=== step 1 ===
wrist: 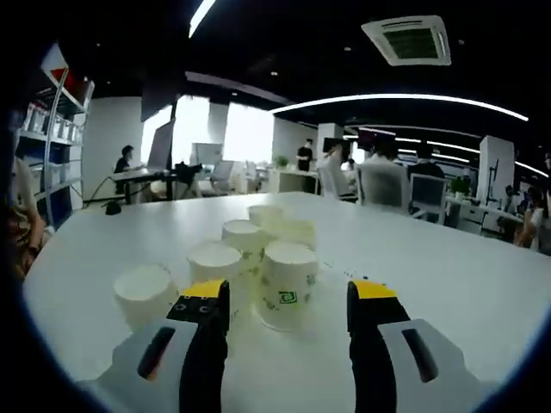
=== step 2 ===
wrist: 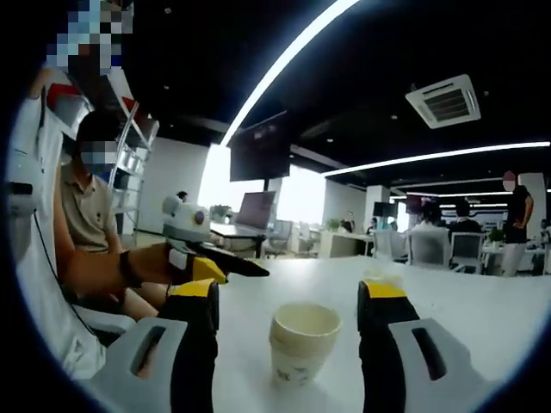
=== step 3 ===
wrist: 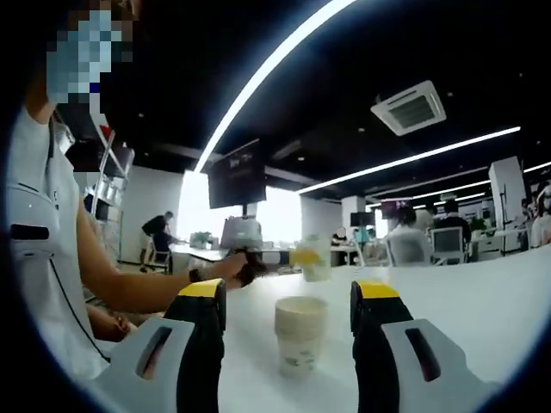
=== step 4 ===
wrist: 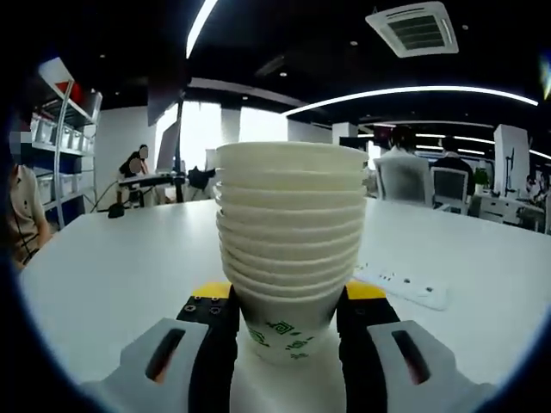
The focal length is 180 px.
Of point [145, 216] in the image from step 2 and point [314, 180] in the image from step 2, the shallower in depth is point [145, 216] in the image from step 2.
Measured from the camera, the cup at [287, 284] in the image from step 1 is 0.5ft away.
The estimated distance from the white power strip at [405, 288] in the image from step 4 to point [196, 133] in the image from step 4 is 16.8ft.
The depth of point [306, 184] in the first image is 15.7ft.
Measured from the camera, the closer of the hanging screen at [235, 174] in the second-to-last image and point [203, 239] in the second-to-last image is the hanging screen at [235, 174] in the second-to-last image.
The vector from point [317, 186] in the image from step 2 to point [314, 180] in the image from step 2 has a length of 0.8ft.
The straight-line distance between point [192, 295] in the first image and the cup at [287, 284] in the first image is 0.3ft.
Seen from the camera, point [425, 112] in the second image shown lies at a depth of 5.6ft.
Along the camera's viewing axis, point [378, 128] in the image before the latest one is 10.1ft out.
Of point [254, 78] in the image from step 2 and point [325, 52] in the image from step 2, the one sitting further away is point [254, 78] in the image from step 2.
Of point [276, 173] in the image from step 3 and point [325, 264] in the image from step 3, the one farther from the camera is point [276, 173] in the image from step 3.
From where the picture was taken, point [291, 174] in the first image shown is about 14.6ft away.
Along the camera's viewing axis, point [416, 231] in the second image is 4.2ft out.
